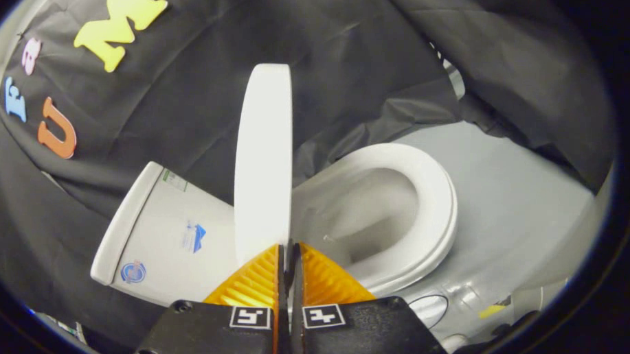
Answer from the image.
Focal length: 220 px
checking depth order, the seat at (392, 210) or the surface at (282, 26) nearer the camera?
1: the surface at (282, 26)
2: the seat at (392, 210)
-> 2
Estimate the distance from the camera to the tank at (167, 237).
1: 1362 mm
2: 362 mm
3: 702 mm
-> 2
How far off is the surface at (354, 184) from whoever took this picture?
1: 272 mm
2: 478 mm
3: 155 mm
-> 2
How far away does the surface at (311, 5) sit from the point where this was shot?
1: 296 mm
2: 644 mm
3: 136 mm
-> 2
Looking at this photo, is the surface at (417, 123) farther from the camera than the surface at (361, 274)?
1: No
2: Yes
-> 2
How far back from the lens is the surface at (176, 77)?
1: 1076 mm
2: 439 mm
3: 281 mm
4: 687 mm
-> 4
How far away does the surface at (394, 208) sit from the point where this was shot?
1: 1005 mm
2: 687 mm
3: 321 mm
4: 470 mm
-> 4
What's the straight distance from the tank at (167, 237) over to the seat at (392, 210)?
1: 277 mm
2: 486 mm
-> 2
